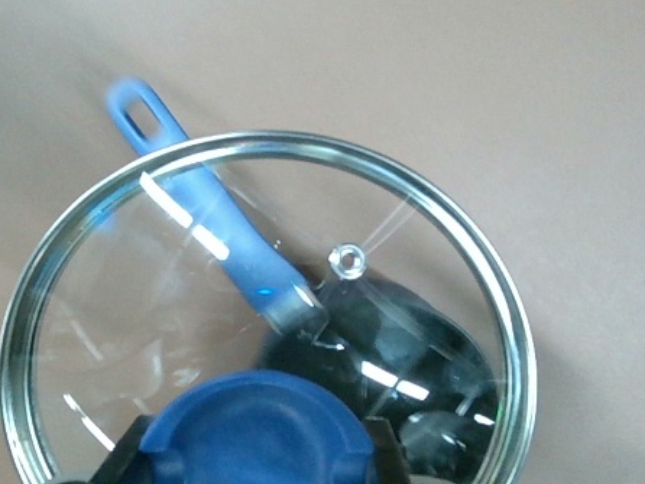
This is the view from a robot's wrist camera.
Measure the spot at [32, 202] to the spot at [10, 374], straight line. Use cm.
Approximately 28.1 cm.
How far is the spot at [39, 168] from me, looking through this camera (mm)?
411 mm from the camera.
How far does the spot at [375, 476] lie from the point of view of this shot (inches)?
5.0 in, roughly.
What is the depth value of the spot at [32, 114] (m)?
That's 0.405 m.
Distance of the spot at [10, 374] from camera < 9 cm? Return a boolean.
False
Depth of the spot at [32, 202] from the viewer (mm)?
Its depth is about 415 mm.
